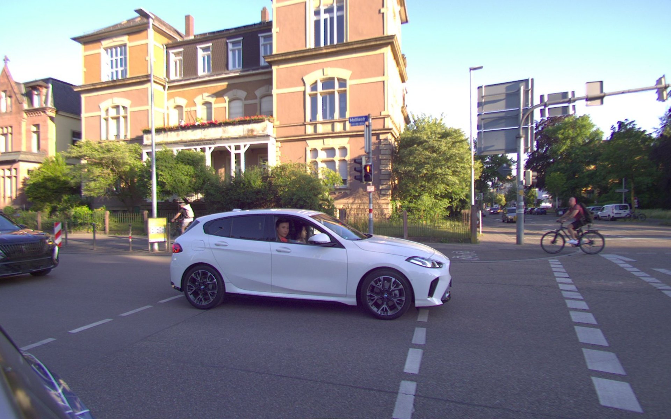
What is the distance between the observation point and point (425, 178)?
770 inches

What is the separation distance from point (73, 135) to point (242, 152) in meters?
25.4

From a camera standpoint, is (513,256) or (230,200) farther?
(230,200)

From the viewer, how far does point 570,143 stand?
6684 cm

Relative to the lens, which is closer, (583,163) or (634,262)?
(634,262)

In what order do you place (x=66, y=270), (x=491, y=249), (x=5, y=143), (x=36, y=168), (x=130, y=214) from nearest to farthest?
(x=66, y=270)
(x=491, y=249)
(x=130, y=214)
(x=36, y=168)
(x=5, y=143)

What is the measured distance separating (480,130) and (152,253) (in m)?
13.8

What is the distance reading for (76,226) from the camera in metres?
21.3

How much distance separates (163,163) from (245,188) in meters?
5.24

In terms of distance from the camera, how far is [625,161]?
112ft

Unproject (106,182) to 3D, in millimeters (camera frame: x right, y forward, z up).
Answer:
(-14254, 22232, 1595)

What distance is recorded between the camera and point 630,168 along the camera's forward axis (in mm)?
35858

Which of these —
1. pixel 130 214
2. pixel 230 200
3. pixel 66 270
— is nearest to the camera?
pixel 66 270

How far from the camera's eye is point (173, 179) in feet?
61.3

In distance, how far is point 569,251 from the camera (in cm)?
1124

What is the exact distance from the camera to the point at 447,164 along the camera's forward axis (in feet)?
58.7

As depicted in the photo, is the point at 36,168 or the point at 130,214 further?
the point at 36,168

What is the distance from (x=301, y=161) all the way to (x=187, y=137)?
823cm

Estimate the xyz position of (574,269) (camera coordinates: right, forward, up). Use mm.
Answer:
(5775, 8240, -1402)

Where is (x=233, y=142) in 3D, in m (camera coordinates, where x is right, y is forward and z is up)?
(-6.20, 22.30, 4.11)

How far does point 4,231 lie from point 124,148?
1753cm

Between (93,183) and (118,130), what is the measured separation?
5.13 m

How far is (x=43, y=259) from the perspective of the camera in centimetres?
742
